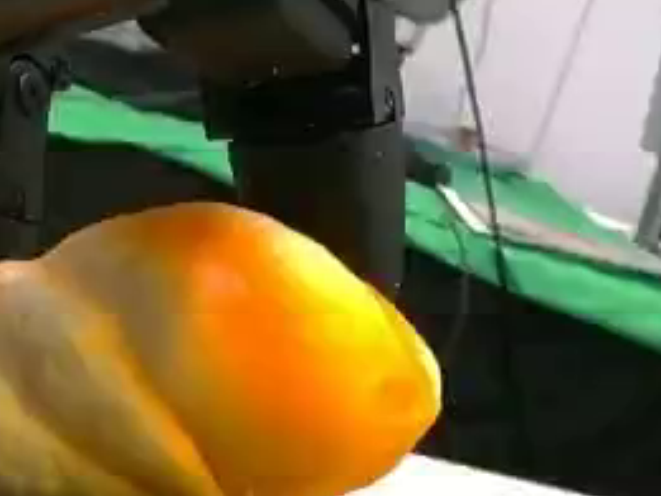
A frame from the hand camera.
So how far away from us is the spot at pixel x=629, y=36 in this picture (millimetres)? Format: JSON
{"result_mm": 2113}

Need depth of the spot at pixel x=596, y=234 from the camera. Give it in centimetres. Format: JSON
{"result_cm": 118.5}

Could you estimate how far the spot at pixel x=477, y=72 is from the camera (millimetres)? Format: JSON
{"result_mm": 2063}

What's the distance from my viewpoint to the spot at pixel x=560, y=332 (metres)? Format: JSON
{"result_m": 0.870}

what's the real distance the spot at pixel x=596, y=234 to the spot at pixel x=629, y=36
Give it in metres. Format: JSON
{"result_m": 1.066}

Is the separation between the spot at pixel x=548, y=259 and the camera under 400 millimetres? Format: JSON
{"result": false}

